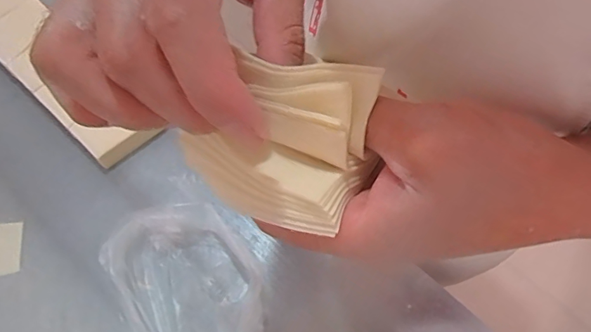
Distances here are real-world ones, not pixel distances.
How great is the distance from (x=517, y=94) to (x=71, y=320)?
58.7cm

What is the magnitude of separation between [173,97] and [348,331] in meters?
0.440

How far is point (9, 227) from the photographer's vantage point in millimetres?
642

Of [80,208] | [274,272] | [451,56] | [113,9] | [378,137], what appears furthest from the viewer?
[80,208]

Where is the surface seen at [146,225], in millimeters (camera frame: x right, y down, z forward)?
(-185, 75, 587)

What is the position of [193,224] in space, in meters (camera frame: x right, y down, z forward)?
(-0.128, 0.075, 0.590)

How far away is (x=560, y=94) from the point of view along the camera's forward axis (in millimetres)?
186

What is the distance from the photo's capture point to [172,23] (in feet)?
0.470

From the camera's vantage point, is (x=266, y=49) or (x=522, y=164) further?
(x=266, y=49)

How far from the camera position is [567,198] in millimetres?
161

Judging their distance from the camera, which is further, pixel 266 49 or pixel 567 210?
pixel 266 49

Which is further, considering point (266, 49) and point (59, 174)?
point (59, 174)

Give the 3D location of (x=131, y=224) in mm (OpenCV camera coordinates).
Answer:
(-200, 72, 577)

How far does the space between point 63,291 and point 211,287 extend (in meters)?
0.191

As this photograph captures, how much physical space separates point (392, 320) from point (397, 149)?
1.377 feet

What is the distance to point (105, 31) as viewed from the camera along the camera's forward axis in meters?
0.155

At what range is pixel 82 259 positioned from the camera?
609 millimetres

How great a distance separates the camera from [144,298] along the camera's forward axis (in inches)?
23.15

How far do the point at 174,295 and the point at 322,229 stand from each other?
0.455 meters

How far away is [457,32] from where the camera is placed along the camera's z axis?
18.5 centimetres

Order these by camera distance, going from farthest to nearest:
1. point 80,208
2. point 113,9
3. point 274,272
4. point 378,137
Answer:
point 80,208
point 274,272
point 378,137
point 113,9

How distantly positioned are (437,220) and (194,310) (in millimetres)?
466

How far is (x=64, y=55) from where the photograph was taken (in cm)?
15.9
